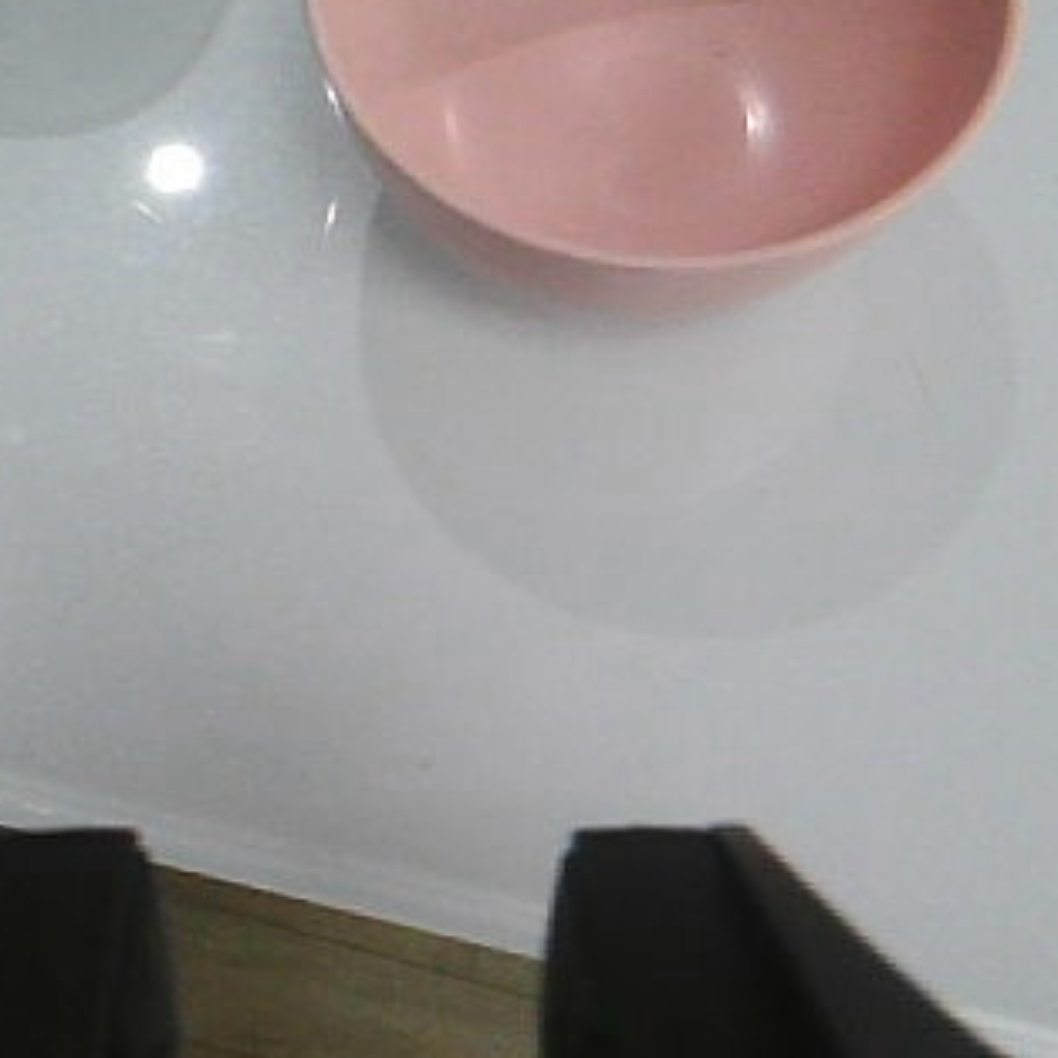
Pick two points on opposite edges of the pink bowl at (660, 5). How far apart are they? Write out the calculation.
Physical span ≈ 13.3 cm
Edge pixels: (312, 13), (1019, 13)
Apparent span = 1019 - 312 = 707 px
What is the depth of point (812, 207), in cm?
33.8
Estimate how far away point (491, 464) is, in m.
0.342
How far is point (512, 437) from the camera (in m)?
0.345
